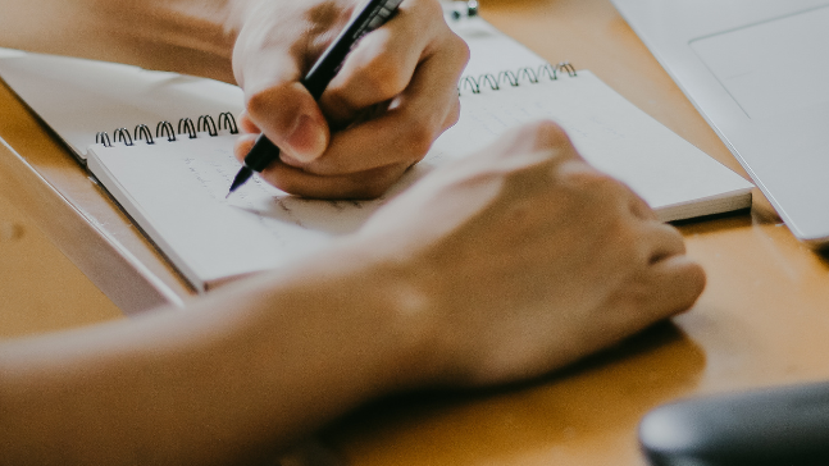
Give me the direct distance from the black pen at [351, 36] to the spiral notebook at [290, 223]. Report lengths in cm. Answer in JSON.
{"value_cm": 7.3}
